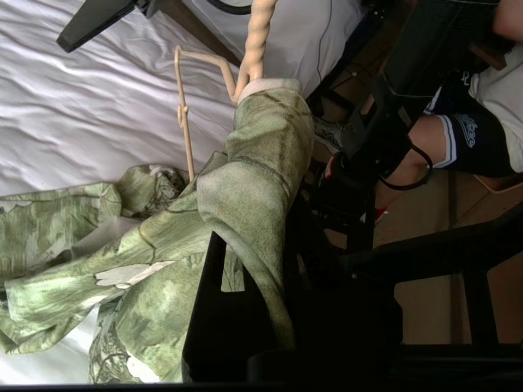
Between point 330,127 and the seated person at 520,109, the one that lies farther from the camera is point 330,127.
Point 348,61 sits 134.3 cm from the camera.
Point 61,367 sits 34.2 cm from the camera.
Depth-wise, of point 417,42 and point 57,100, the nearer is point 417,42.
